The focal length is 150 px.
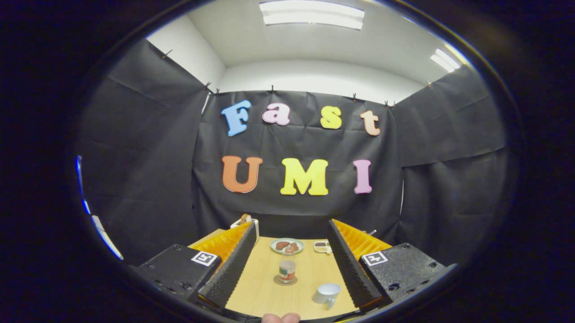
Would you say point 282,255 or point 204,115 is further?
point 204,115

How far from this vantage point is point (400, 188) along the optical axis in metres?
1.061

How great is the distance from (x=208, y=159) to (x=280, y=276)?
1.049 meters

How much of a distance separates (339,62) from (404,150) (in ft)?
6.171

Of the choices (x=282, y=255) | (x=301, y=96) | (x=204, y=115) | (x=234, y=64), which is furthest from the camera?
(x=234, y=64)

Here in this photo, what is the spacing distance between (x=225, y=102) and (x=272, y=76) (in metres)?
0.828

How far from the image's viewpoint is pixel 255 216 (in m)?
0.969

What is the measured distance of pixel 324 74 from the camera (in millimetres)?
1587

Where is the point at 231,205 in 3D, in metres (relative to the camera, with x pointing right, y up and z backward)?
(-0.446, -0.326, -0.987)

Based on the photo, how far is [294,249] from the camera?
0.667 metres

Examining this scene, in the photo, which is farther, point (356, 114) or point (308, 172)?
point (356, 114)

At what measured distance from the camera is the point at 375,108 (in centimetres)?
129.2

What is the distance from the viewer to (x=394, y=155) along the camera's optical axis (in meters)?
1.142

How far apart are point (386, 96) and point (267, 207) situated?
2.087 meters

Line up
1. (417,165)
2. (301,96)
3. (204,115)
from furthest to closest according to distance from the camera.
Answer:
1. (301,96)
2. (204,115)
3. (417,165)

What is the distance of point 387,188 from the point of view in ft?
3.540

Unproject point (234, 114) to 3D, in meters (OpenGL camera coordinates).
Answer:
(-0.529, 0.560, -1.205)

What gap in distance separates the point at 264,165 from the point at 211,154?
0.462 m

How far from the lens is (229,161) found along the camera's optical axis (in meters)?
1.078

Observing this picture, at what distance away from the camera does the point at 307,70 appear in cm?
162.1

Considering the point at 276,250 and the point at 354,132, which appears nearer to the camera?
the point at 276,250

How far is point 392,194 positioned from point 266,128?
128.2cm

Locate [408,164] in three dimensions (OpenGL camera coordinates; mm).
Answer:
(1054, 28, -1021)
